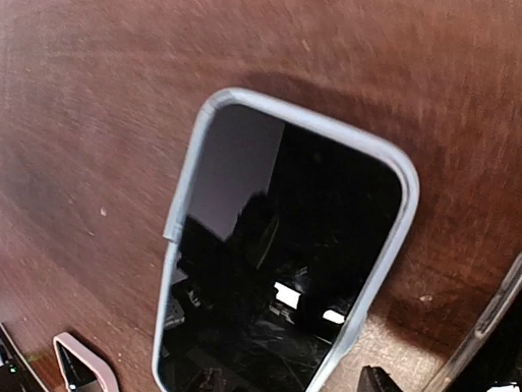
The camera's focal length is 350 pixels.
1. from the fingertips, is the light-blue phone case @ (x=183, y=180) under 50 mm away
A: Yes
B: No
B: No
